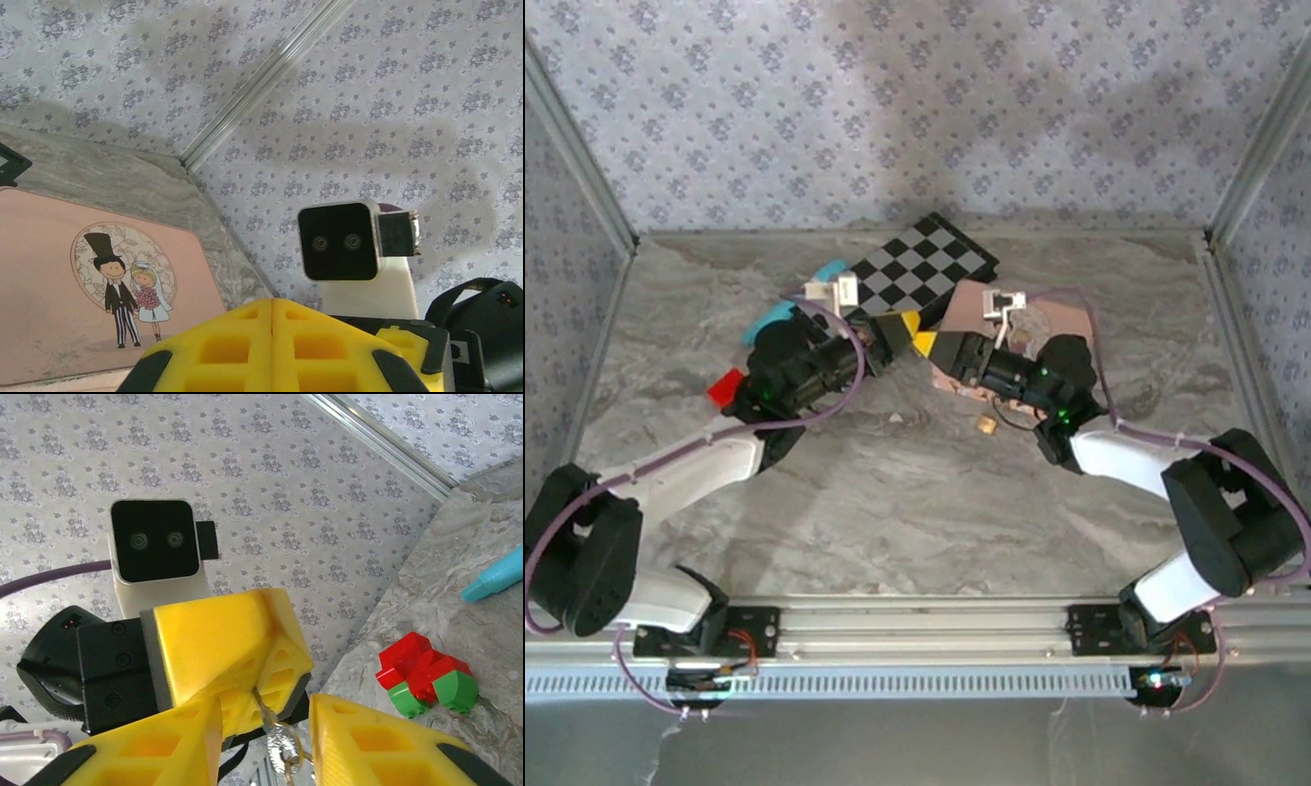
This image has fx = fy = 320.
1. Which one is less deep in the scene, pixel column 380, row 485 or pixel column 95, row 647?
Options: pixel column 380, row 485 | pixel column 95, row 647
pixel column 95, row 647
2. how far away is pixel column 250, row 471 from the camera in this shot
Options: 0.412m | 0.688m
0.688m
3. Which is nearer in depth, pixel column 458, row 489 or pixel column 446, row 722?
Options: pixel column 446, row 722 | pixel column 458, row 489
pixel column 446, row 722
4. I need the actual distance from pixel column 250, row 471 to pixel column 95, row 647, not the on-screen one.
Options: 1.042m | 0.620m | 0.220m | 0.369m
0.620m
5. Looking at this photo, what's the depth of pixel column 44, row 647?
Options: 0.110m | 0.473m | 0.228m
0.228m
